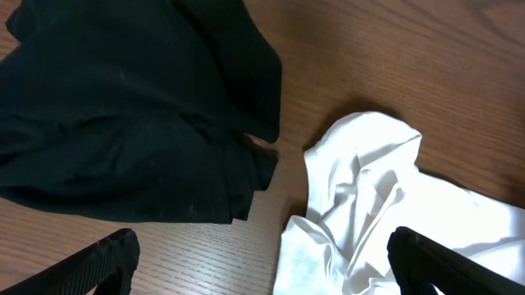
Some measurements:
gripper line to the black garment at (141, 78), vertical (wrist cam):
2.2 centimetres up
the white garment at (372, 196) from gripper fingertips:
23.5 centimetres
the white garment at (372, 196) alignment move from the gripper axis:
12.1 centimetres right, 10.6 centimetres down
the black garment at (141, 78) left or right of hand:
left
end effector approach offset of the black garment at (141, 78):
17.7 centimetres
